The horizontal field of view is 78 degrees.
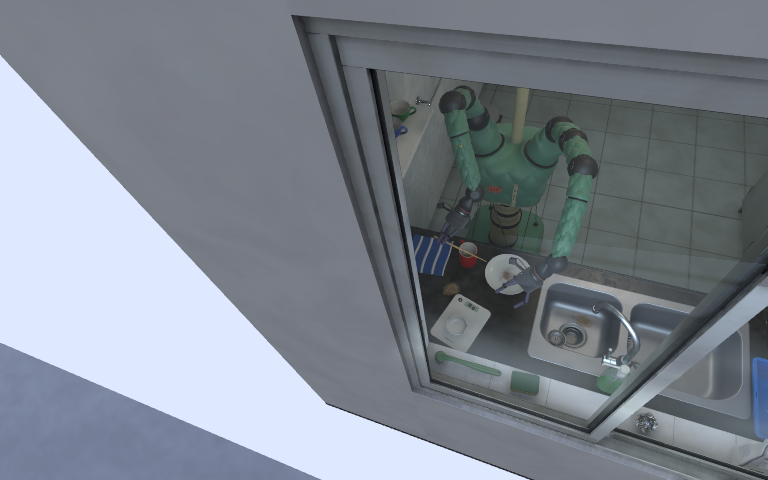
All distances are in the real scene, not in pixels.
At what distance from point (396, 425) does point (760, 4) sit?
239.5 centimetres

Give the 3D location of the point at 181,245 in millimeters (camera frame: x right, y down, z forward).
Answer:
(-551, 15, 1282)

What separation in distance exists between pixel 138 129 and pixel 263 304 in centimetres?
75.1

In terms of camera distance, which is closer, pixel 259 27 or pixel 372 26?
pixel 372 26

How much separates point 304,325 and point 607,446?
104.5 centimetres

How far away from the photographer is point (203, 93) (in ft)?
2.231

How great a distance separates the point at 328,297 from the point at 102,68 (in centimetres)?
69.7

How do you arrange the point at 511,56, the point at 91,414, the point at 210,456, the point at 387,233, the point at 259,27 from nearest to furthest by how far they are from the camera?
the point at 511,56 → the point at 259,27 → the point at 387,233 → the point at 210,456 → the point at 91,414

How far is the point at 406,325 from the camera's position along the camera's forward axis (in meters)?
1.250

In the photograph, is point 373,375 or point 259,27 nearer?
point 259,27

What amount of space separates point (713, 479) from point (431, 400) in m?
0.885

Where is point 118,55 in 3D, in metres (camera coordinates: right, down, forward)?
(-0.382, -0.265, 0.678)

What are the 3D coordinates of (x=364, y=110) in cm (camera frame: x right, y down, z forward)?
(-2.6, -17.2, 62.6)

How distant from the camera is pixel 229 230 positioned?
42.20 inches

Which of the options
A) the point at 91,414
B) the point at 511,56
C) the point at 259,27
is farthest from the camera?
the point at 91,414

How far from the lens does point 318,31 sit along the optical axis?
1.751 ft

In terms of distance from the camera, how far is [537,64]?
48.0 centimetres

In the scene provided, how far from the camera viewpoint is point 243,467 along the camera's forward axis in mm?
11112

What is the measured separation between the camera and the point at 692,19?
372 mm

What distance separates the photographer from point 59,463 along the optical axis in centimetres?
1177.1

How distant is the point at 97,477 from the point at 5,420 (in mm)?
3492

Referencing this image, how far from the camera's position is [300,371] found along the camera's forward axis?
85.22 inches

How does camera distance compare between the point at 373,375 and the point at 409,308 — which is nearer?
the point at 409,308
